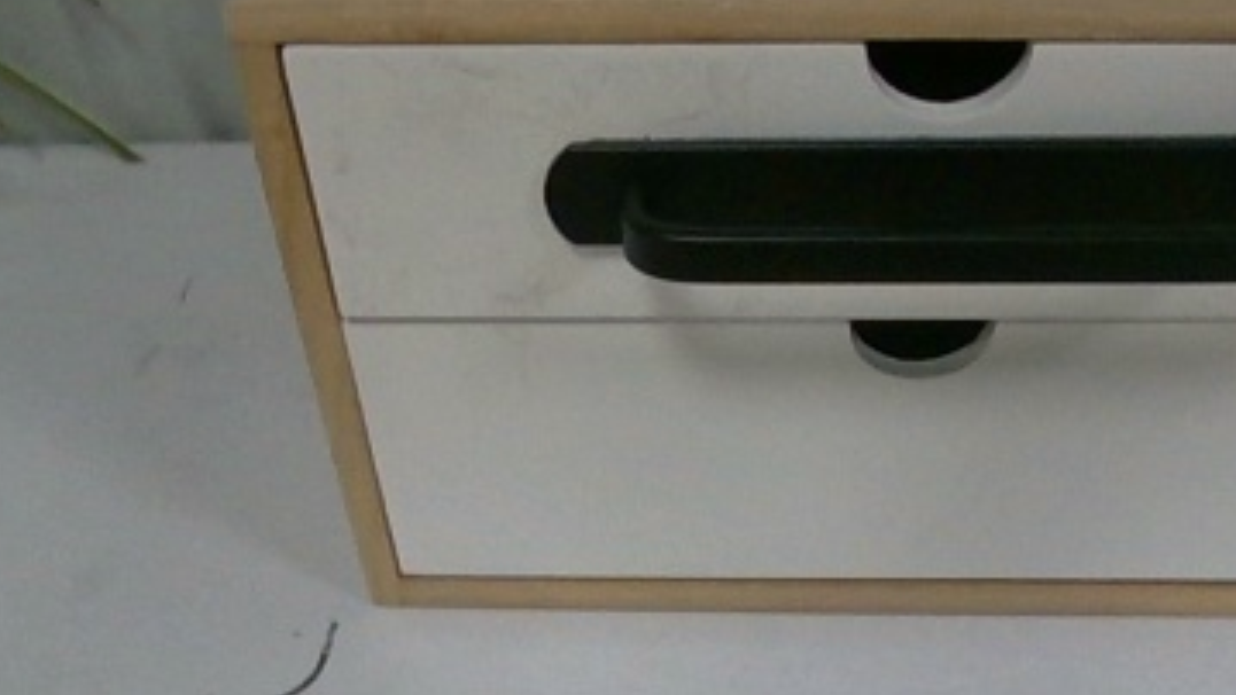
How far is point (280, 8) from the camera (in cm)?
32.3
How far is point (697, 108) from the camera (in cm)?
33.0
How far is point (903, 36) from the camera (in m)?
0.320
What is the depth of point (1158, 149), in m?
0.322
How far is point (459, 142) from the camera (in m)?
0.333
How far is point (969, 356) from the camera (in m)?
0.373
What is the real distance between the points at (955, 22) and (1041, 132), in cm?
3.4
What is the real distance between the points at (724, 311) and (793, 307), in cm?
1.9
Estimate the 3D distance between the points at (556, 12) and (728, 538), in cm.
15.4
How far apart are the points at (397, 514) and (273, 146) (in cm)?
13.3
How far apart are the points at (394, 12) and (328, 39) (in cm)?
1.7
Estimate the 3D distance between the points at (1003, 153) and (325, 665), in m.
0.268
